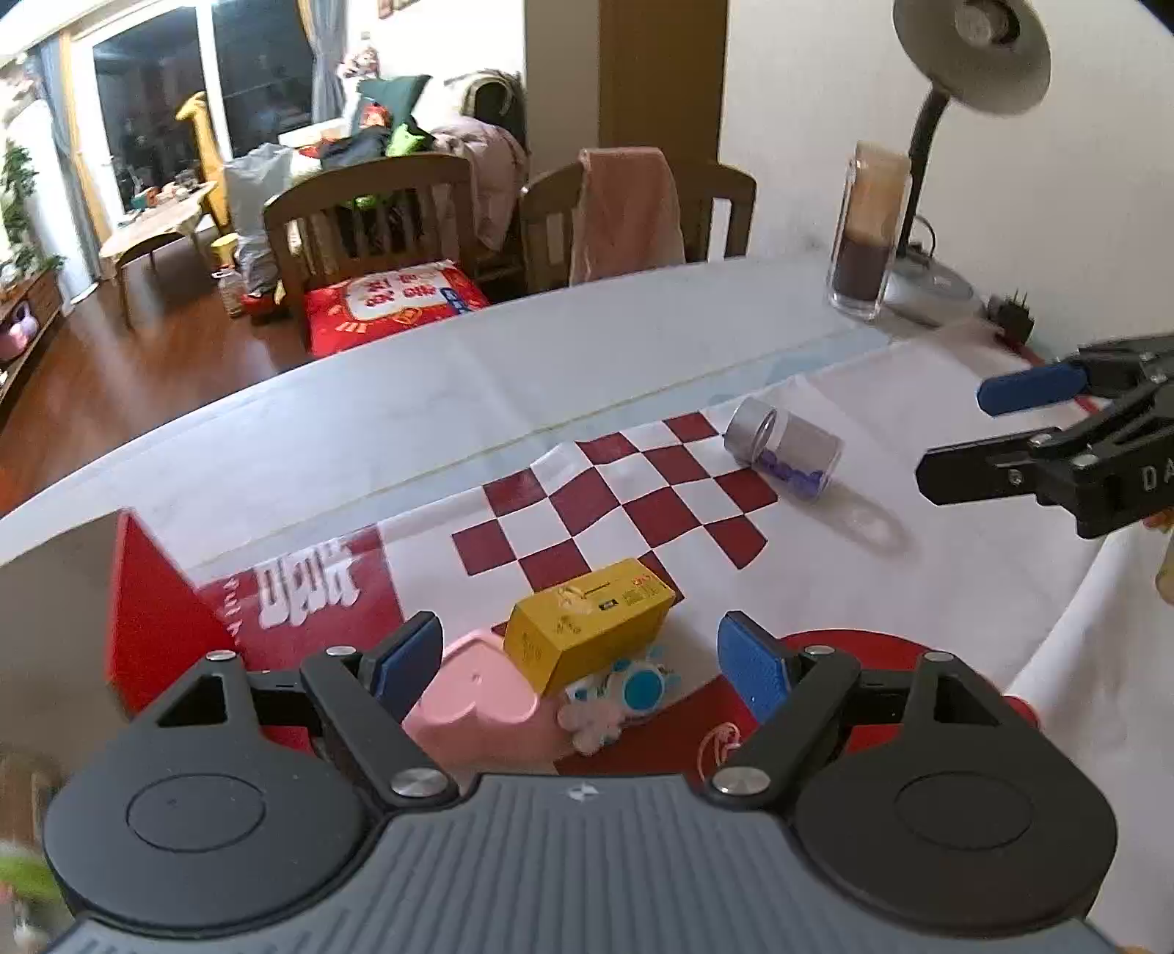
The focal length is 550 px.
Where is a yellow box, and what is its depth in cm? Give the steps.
Location: (592, 625)
Edge pixels: (570, 579), (611, 664)
Span in pixels = √((611 - 570)² + (664 - 579)²) = 94 px
True span ≈ 4.0 cm
Depth = focal length × true span / span in pixels = 550 × 4.0 / 94 = 23.4 cm
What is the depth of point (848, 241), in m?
0.454
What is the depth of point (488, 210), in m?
1.626
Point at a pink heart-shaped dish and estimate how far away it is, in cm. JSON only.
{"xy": [473, 707], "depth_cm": 21.3}
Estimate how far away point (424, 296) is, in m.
0.920
